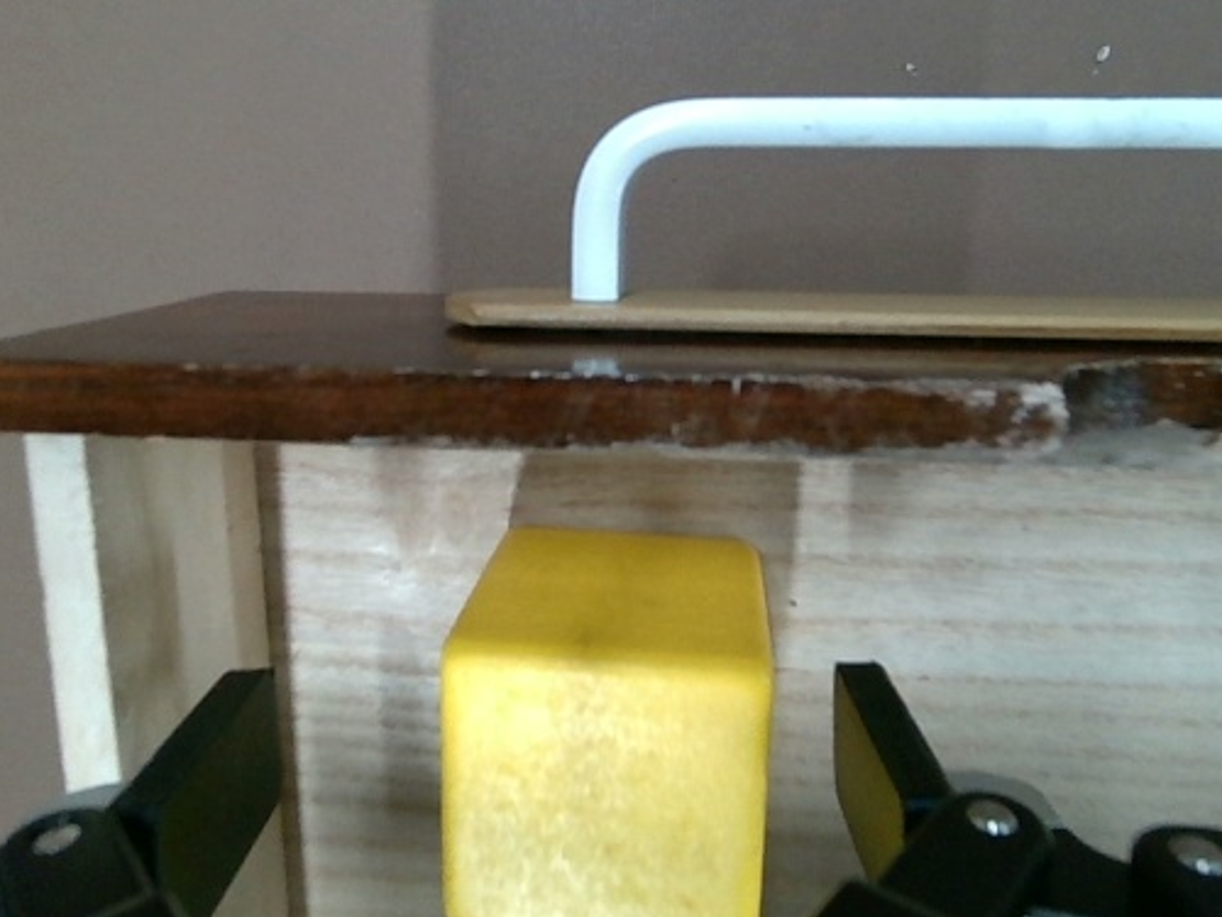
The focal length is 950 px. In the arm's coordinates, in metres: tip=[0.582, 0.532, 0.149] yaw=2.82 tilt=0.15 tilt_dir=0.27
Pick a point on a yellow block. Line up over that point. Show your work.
Yellow block: at (607, 727)
Where the gripper would land: (557, 683)
Error right in the picture ≈ 0.012 m
Error up in the picture ≈ 0.007 m (measured in the arm's xy plane; from this camera angle, the point appears below the landing spot)
Picture right, in the arm's axes = (cos(yaw), sin(yaw)) = (cos(2.82), sin(2.82)) = (-0.949, 0.316)
Picture up, in the arm's axes = (-sin(yaw), cos(yaw)) = (-0.316, -0.949)
Move = error right × picture right + error up × picture up = 0.012 × (-0.949, 0.316) + 0.007 × (-0.316, -0.949) = (-0.014, -0.003) m
Goal = tip + move = (0.582, 0.532) + (-0.014, -0.003) = (0.568, 0.529) m
Distance to move = √((-0.014)² + (-0.003)²) = 0.014 m
Lined up before moving (within 0.02 m)? 0.014 < 0.02, so yes
